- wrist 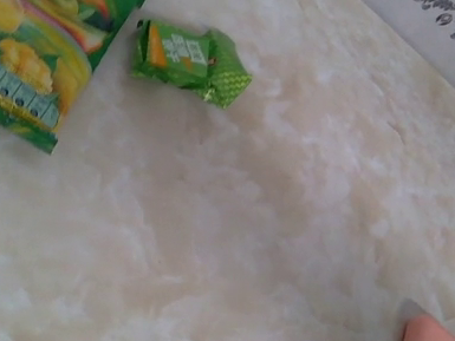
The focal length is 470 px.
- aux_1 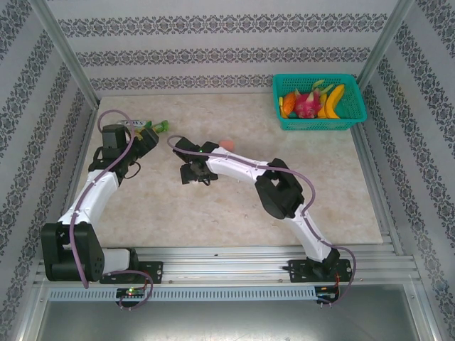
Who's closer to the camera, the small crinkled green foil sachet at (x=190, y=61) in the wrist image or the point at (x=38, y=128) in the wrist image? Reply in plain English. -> For the small crinkled green foil sachet at (x=190, y=61) in the wrist image versus the point at (x=38, y=128) in the wrist image, closer to the camera is the point at (x=38, y=128) in the wrist image.
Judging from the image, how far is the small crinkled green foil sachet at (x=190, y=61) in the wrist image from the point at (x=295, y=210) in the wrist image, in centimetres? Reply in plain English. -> Measured in 3D, the distance from the small crinkled green foil sachet at (x=190, y=61) in the wrist image to the point at (x=295, y=210) in the wrist image is 13.1cm.
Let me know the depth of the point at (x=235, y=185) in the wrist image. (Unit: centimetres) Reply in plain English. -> Along the camera's viewing axis, the point at (x=235, y=185) in the wrist image is 31.8cm out.
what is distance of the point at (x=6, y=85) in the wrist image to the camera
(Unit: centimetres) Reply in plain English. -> Relative to the camera, the point at (x=6, y=85) in the wrist image sits at a depth of 22.8cm.
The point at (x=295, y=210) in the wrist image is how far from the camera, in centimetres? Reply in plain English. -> The point at (x=295, y=210) in the wrist image has a depth from the camera of 34.2cm.
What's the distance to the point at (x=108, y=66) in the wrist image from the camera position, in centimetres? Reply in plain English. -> The point at (x=108, y=66) in the wrist image has a depth from the camera of 28.9cm.
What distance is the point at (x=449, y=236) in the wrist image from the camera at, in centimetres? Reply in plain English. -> The point at (x=449, y=236) in the wrist image sits 44.1cm from the camera.
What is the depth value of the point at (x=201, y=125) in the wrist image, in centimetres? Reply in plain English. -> The distance from the camera to the point at (x=201, y=125) in the wrist image is 31.6cm.
